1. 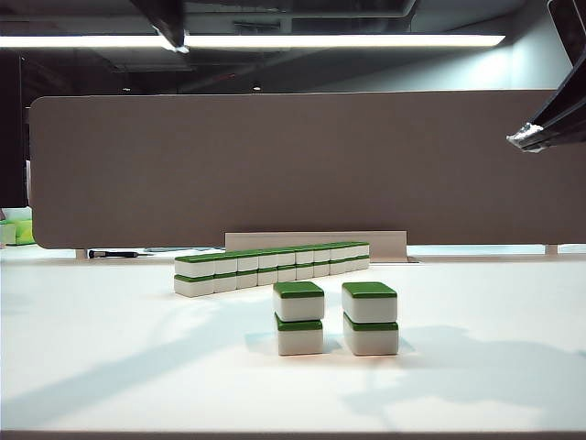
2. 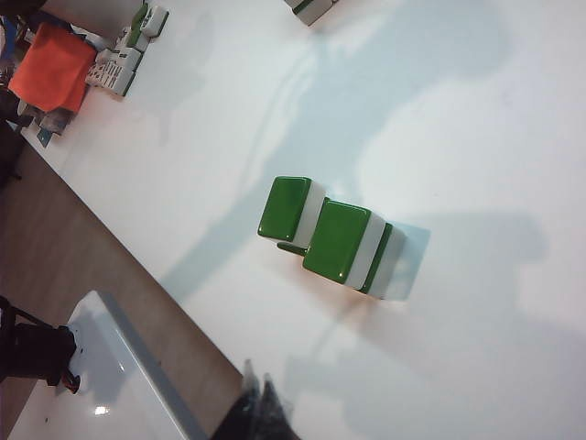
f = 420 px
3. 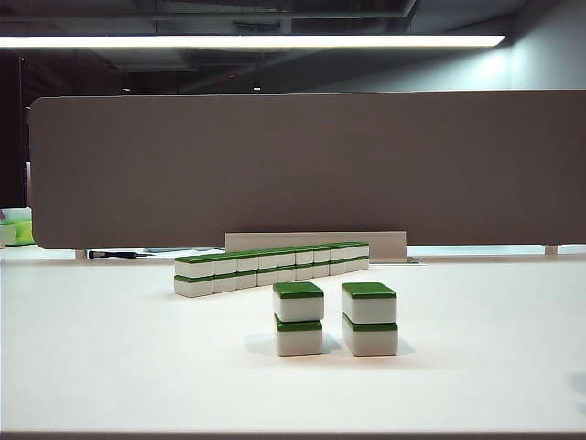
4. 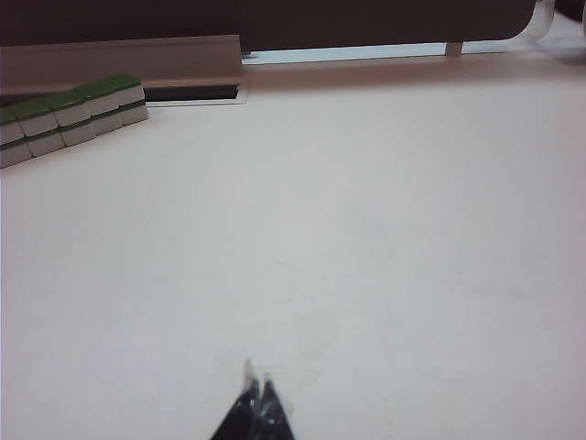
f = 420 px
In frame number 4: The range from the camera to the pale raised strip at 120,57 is 0.60 meters.
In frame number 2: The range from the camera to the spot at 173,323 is 1.59 meters.
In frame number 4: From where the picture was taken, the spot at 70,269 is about 0.30 meters away.
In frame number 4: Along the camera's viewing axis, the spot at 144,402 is 0.22 meters out.
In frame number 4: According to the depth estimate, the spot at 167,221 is 0.34 meters from the camera.
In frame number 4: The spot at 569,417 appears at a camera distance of 0.20 meters.
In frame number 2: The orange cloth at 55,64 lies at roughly 0.82 meters from the camera.
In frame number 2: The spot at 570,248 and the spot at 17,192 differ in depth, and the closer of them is the spot at 570,248.
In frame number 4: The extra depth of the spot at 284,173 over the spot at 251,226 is 0.06 meters.
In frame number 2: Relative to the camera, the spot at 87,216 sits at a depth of 2.53 meters.
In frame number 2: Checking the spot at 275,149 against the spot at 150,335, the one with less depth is the spot at 275,149.
